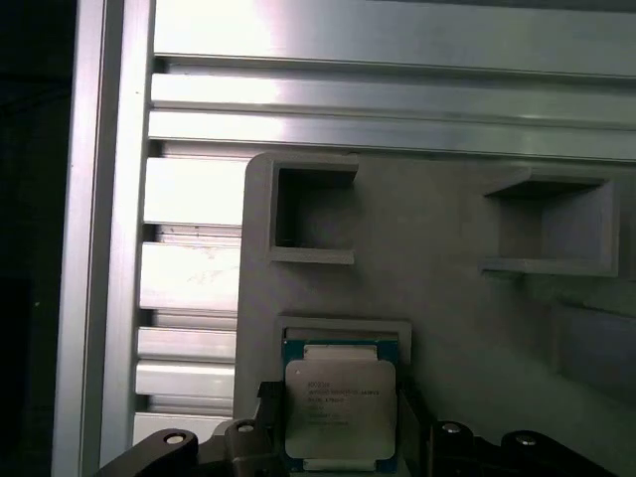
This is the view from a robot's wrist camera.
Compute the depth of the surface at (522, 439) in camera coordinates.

10.6 centimeters

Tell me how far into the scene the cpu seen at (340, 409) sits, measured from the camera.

14.8 centimeters

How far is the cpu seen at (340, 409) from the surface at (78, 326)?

12.8 centimeters

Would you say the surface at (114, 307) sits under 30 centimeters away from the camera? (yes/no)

yes

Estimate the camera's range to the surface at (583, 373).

15.7 centimeters

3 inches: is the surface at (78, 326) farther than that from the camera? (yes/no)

yes

